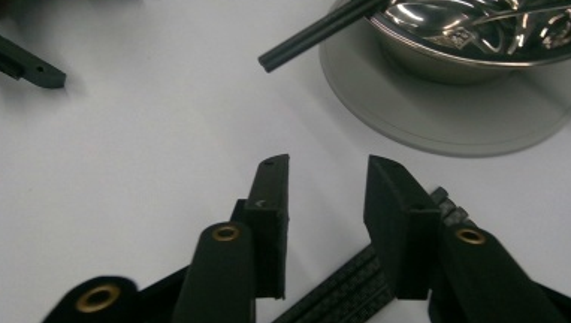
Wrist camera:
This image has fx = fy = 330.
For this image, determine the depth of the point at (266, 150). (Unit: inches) 7.1 inches
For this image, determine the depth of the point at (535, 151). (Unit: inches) 6.6 inches
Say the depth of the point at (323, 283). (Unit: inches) 5.7 inches
